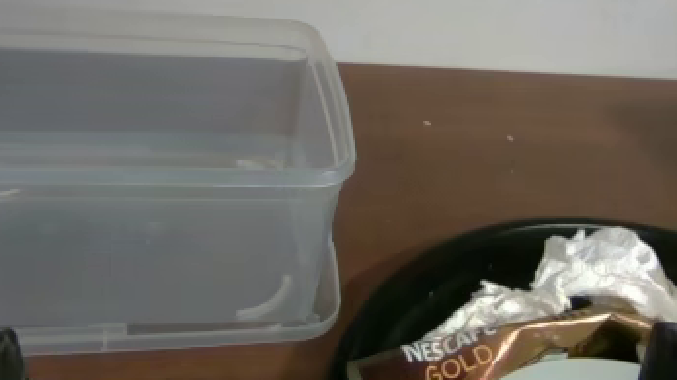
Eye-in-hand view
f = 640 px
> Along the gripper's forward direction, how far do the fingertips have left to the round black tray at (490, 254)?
24.8 centimetres
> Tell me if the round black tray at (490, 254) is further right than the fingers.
yep
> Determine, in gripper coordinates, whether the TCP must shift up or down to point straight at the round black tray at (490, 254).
down
